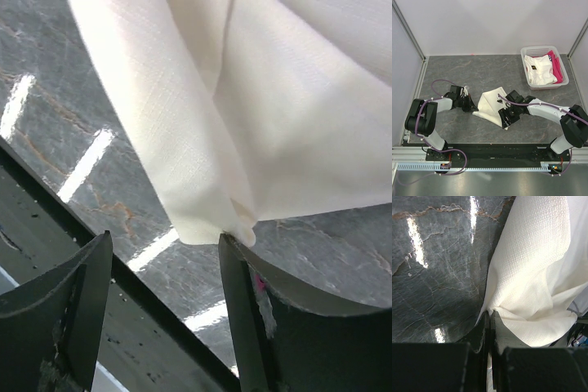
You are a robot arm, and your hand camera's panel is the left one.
**Question:** Give me the depth of the spot at (78, 267). I need it in cm.
**Answer:** 9.9

**Question:** How much is the distance from the cloth seen at (277, 122) to the spot at (13, 185) (cm)?
**Answer:** 20.6

**Question:** Out of the spot at (335, 121) and the spot at (23, 224), which one is the farther away?
**Answer:** spot at (23, 224)

**Question:** Of the spot at (183, 329) and the cloth seen at (277, 122), which has the smaller depth?
**Answer:** cloth seen at (277, 122)

**Question:** I'd like to know the distance between the spot at (260, 243) and the spot at (23, 224). I need it in cm.
**Answer:** 19.3

**Question:** From where the camera sits, does the spot at (260, 243) lie nearer than the spot at (13, 185)?
**Answer:** yes

**Question:** Estimate depth: the spot at (355, 133). I need it in cm.
**Answer:** 12.5

